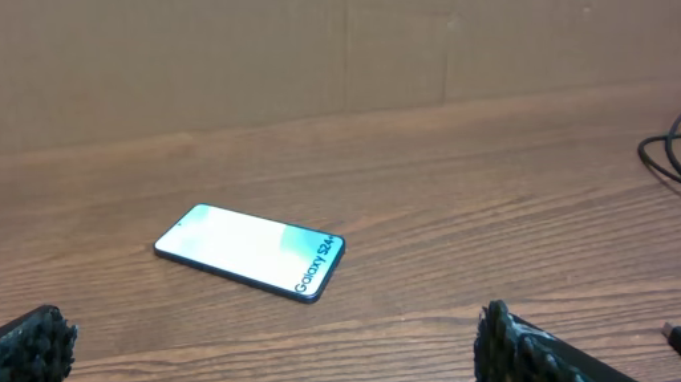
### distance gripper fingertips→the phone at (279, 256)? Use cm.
26.3cm

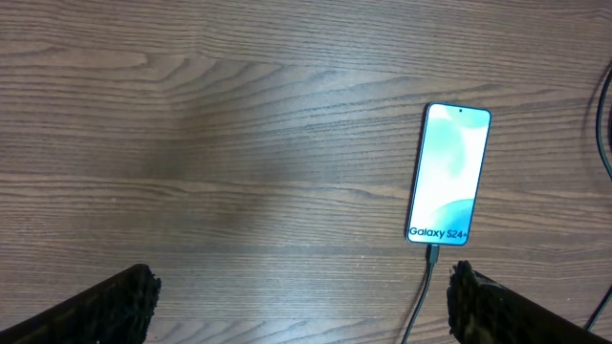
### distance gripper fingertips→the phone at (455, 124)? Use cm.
30.3cm

